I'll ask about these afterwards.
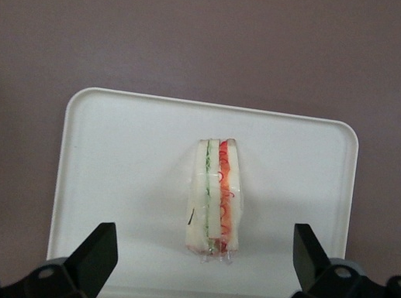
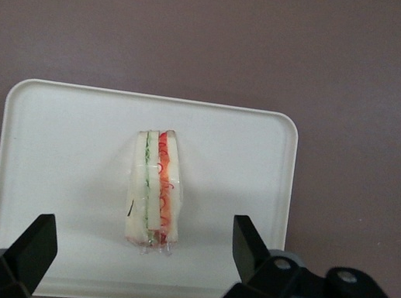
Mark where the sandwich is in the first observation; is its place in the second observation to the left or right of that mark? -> left
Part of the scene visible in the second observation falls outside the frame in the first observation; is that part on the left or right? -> right
